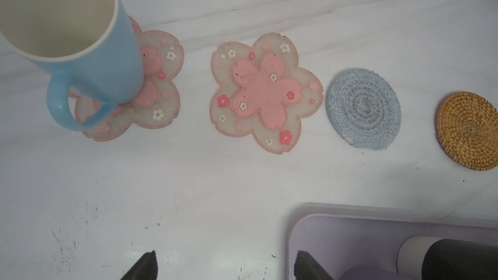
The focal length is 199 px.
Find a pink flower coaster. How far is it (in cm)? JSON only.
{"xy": [161, 102], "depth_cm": 24.3}
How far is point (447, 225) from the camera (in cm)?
25.5
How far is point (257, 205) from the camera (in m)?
0.237
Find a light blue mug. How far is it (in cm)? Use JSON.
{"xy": [78, 56], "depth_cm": 13.4}
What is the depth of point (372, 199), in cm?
25.4
